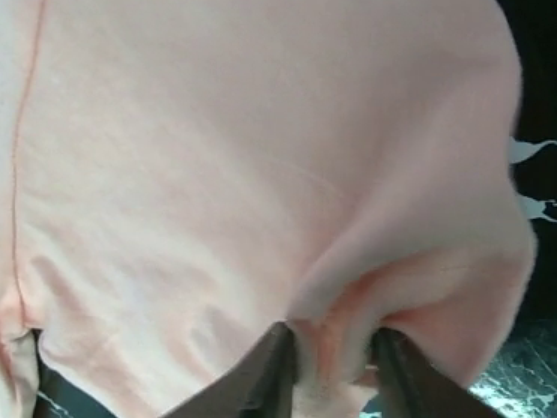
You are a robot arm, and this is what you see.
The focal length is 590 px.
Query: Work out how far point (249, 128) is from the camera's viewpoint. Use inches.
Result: Approximately 5.5 inches.
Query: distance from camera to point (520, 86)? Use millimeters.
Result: Approximately 106 millimeters.
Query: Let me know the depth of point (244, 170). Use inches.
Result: The depth is 5.7 inches.
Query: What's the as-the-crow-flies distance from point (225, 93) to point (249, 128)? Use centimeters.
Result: approx 0.9 centimeters
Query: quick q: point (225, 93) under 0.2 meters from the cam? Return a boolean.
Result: True
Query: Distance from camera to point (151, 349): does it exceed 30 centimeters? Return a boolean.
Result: False
